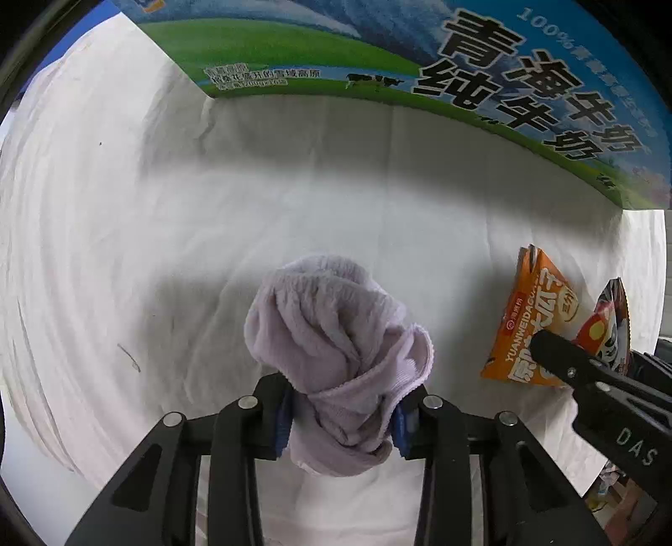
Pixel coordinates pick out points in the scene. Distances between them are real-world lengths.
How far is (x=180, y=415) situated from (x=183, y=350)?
97mm

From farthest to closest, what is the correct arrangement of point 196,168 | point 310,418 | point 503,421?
1. point 196,168
2. point 310,418
3. point 503,421

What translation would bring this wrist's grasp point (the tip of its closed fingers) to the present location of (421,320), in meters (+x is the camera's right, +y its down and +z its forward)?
(0.049, -0.013, 0.011)

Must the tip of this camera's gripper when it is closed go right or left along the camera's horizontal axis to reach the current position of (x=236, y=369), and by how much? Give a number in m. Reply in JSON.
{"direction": "left", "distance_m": 0.065}

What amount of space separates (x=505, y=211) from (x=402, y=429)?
148mm

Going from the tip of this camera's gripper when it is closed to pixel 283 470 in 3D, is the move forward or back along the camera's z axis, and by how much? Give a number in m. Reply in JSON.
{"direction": "forward", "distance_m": 0.027}

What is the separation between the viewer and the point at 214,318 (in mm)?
146

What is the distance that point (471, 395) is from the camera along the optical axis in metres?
0.147

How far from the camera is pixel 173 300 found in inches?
5.74

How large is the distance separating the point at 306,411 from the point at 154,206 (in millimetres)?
164

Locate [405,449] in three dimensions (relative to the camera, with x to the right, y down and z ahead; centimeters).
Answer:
(2.1, 5.2, 6.6)

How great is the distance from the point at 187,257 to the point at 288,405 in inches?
4.53

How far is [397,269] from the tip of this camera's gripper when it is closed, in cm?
5.6

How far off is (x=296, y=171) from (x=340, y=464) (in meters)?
0.150

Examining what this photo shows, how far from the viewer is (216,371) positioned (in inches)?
5.86

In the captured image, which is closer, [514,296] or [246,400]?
[246,400]

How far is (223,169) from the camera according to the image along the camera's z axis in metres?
0.140

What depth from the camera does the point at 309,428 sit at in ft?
0.278

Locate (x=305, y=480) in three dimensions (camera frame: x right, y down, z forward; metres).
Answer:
(-0.026, 0.157, 0.159)

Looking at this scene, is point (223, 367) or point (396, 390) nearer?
point (396, 390)

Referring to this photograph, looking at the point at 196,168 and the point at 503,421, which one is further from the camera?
the point at 196,168

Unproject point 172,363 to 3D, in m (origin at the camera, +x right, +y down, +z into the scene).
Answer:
(-0.118, 0.057, 0.150)

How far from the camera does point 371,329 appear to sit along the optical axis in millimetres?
81

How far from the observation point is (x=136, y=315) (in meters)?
0.147

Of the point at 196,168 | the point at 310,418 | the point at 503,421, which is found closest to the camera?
the point at 503,421

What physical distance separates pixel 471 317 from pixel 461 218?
0.062 m

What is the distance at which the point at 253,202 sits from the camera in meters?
0.142
